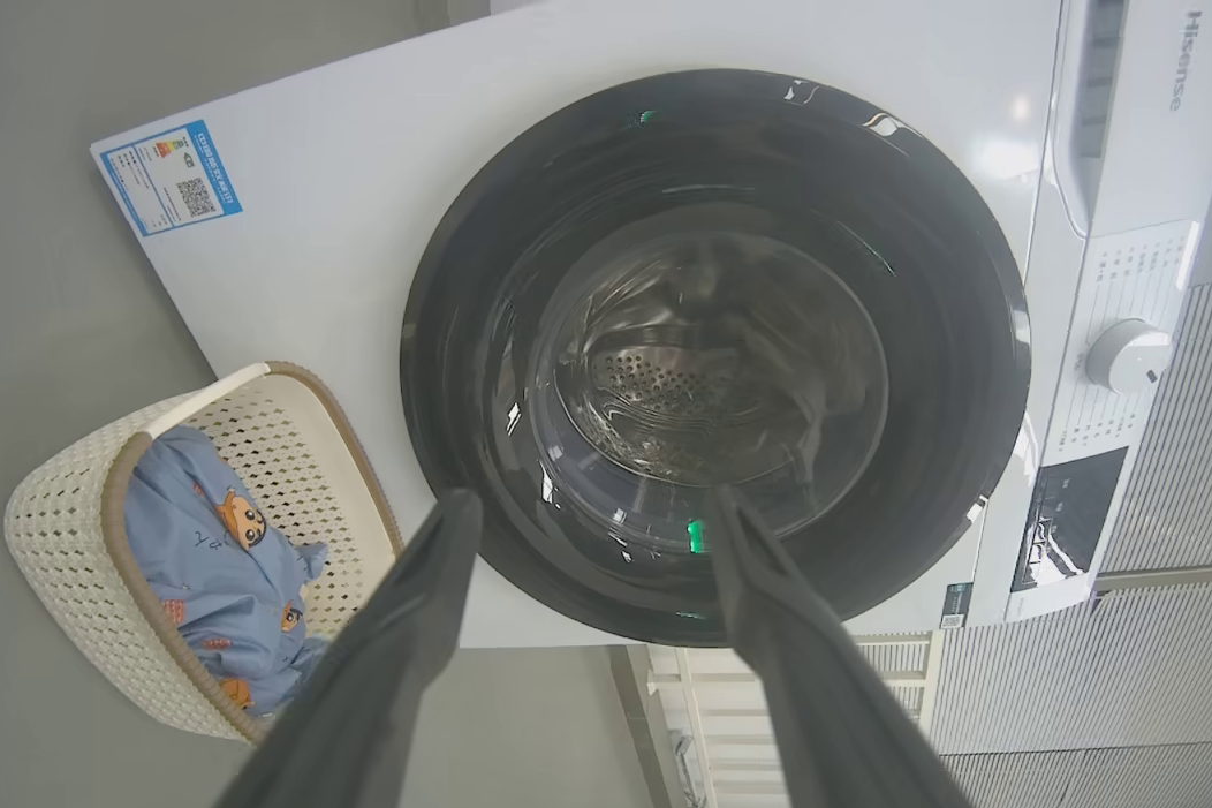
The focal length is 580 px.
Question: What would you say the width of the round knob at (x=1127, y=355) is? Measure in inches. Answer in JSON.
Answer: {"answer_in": 2.1}

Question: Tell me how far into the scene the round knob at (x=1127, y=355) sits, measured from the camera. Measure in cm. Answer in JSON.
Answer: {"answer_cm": 41.7}

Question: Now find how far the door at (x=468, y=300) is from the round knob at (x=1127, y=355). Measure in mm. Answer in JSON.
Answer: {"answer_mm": 489}

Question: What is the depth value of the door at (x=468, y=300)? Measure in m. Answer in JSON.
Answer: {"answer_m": 0.408}

